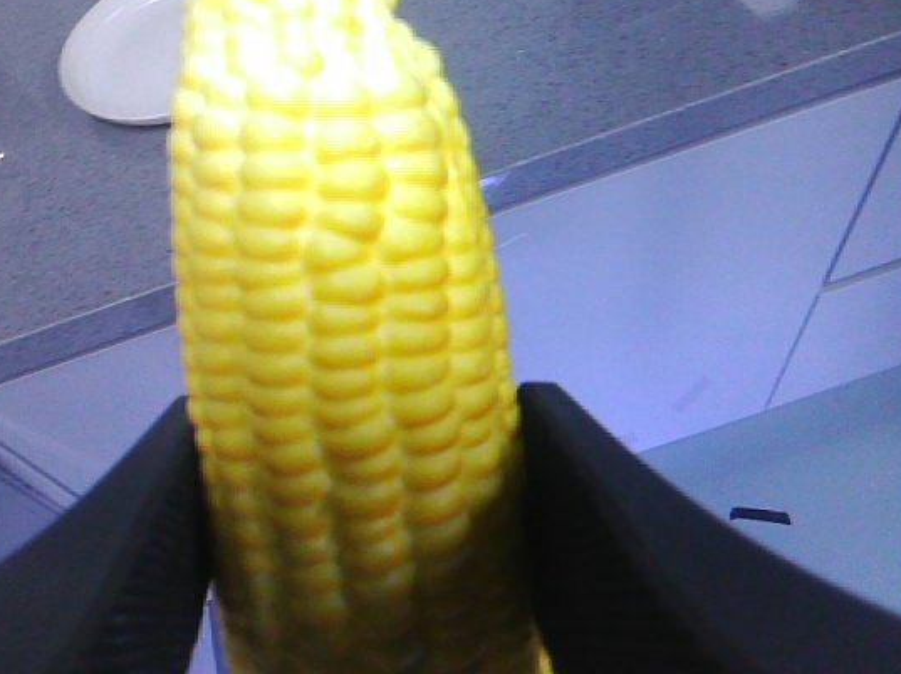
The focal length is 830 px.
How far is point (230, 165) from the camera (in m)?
0.091
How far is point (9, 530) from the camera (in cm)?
67.4
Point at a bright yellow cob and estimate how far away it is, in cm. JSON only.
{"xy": [329, 289], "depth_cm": 8.9}
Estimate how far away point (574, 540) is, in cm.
8.8
